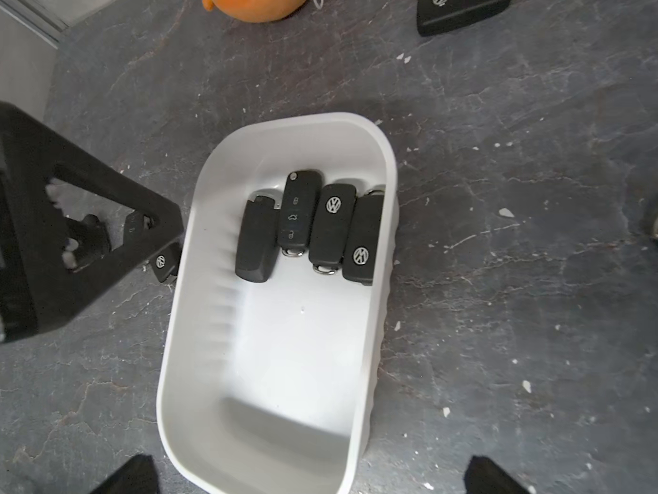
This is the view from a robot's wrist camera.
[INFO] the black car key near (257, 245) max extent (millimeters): 72
